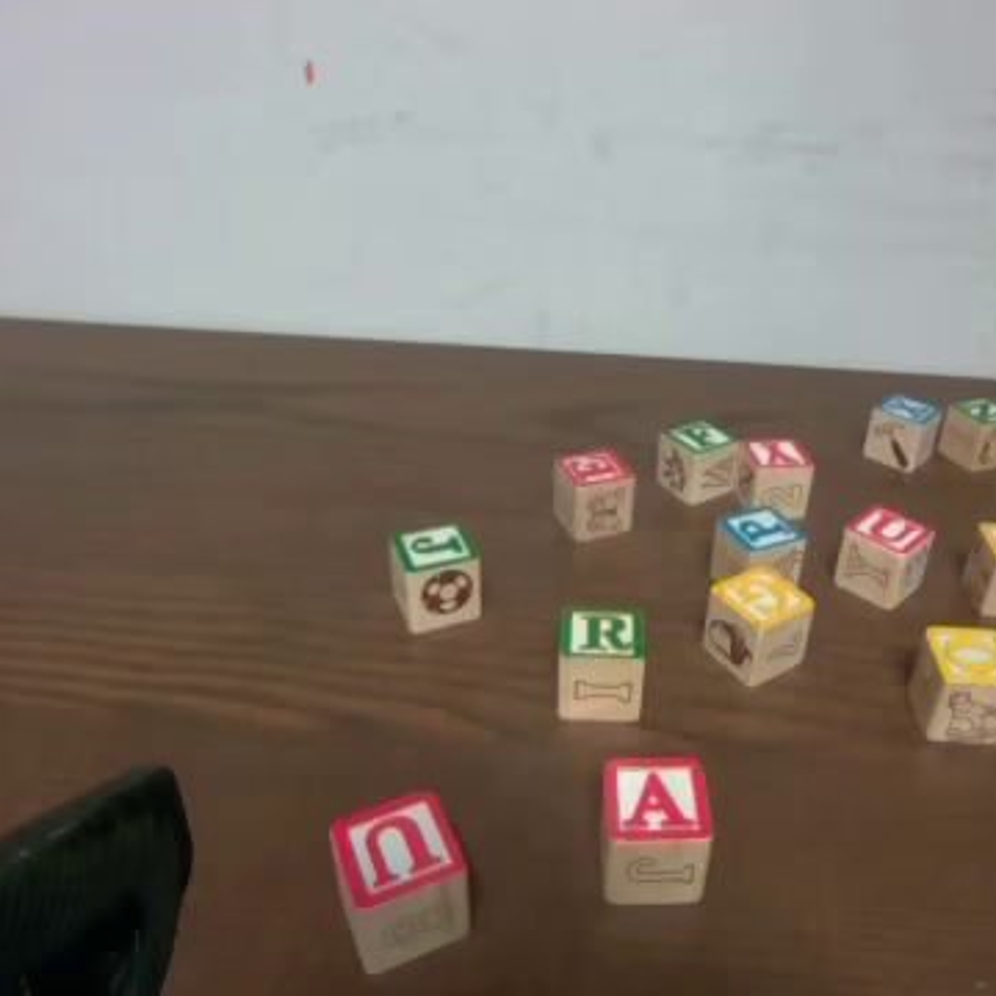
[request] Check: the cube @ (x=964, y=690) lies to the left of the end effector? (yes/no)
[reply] No.
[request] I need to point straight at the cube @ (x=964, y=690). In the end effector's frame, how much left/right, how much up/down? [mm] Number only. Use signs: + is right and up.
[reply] 120, -127
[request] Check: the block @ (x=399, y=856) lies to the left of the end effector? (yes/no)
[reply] Yes.
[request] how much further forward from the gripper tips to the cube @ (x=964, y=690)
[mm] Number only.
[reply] 183
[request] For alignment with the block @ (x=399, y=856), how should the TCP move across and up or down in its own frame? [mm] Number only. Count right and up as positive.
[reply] -60, -121
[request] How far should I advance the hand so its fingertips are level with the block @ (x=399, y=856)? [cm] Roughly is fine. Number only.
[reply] 10
